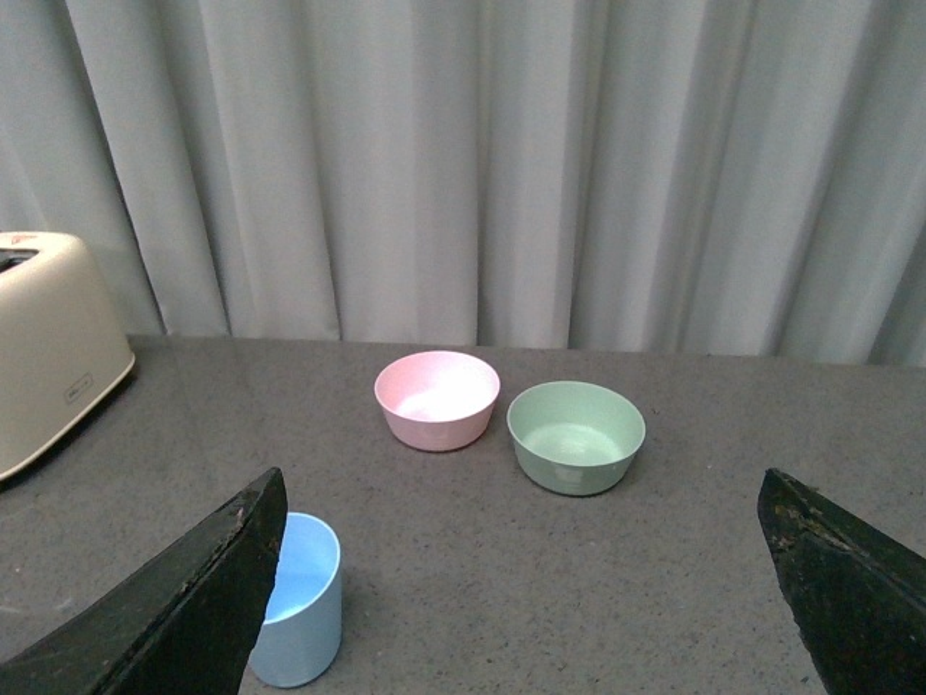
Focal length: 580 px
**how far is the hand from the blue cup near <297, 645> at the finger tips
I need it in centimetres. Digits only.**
28.1

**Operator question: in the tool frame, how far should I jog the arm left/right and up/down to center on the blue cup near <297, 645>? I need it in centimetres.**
10.2 to the left, 23.2 down

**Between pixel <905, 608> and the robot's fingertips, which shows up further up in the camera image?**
the robot's fingertips

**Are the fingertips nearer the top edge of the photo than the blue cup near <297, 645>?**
yes

